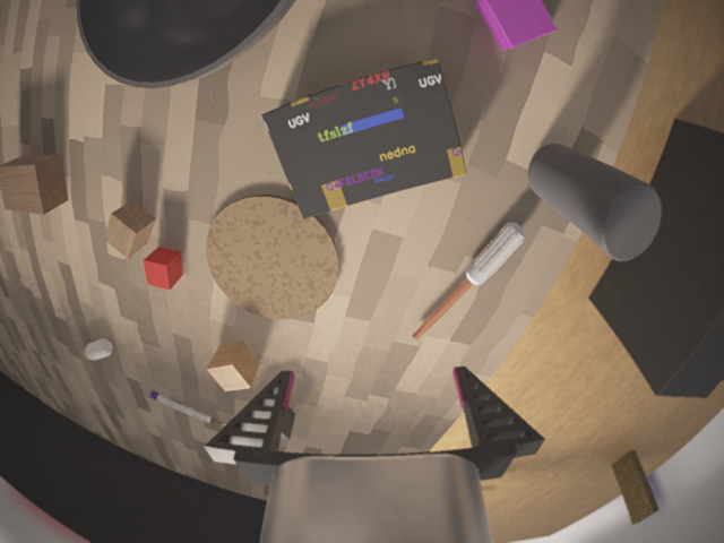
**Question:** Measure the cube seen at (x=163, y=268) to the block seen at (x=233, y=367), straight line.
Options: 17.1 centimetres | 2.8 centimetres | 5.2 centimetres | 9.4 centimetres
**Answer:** 9.4 centimetres

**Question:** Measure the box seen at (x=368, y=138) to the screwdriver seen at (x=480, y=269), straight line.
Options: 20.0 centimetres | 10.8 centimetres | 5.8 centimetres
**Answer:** 10.8 centimetres

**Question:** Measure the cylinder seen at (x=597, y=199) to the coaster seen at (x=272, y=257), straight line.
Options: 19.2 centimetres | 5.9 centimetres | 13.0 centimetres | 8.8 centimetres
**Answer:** 19.2 centimetres

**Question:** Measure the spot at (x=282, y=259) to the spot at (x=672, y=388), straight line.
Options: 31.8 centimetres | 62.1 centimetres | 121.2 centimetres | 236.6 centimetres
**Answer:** 121.2 centimetres

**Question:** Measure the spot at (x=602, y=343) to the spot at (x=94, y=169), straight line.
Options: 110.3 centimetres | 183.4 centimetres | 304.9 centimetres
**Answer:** 183.4 centimetres

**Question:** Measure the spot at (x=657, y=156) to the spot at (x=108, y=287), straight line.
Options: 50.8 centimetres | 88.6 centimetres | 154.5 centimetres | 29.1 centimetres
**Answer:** 154.5 centimetres

